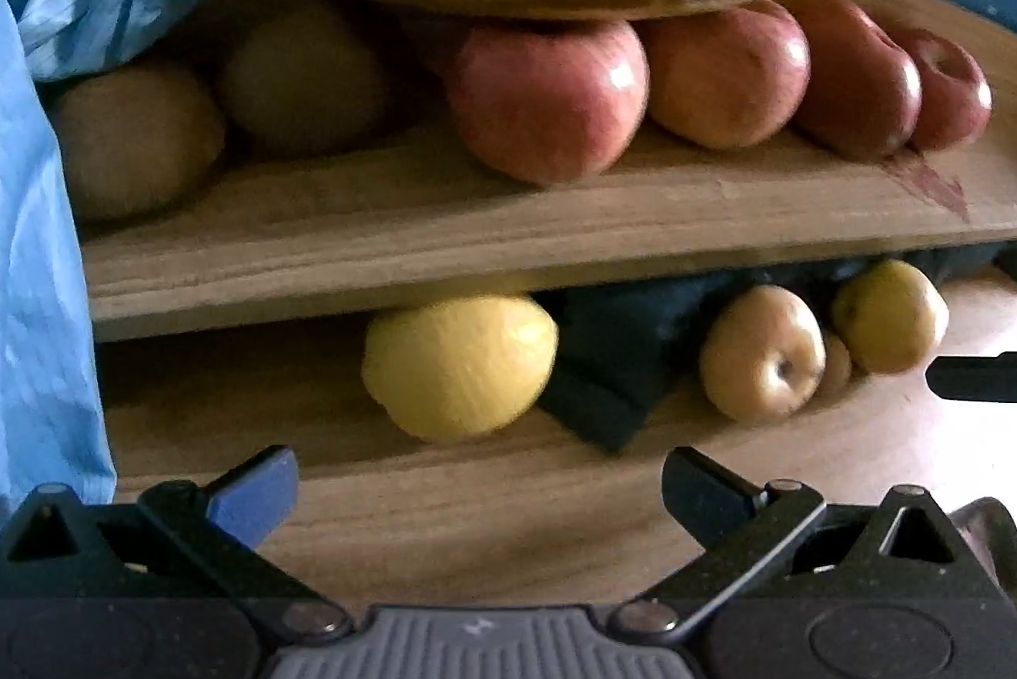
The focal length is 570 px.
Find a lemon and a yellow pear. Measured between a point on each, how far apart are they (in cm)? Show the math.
Lemon: at (451, 368), depth: about 16.7 cm
Yellow pear: at (891, 315), depth: about 19.1 cm
Offset in the image plane: about 17.8 cm
Depth offset = 19.1 - 16.7 = 2.4 cm
Total distance = sqrt(offset in the image plane^2 + depth offset^2) = sqrt(17.8^2 + 2.4^2) = 18.0 cm
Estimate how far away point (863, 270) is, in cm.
20.4
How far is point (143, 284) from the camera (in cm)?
15.1
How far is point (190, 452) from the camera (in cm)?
18.7
